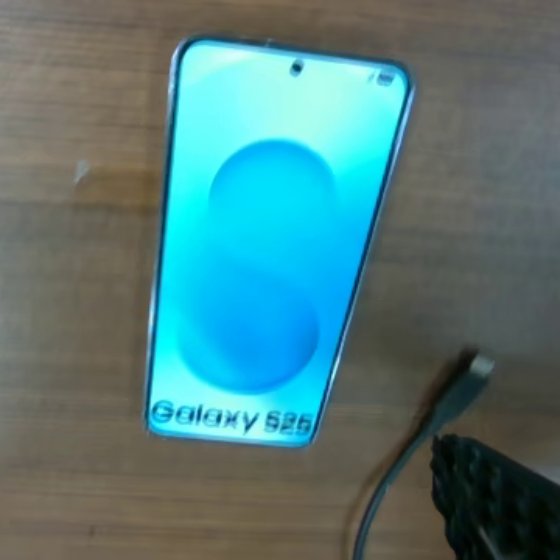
Distance the end effector must still advance to draw level with the phone at 287,115?
Around 8.8 cm forward.
How much lateral travel brings the tool tip in line with the phone at 287,115?
2.4 cm right, more or less.
How far do you have to raise or lower the gripper, in its own frame, to point straight at the phone at 287,115?
5.0 cm up relative to the gripper axis.
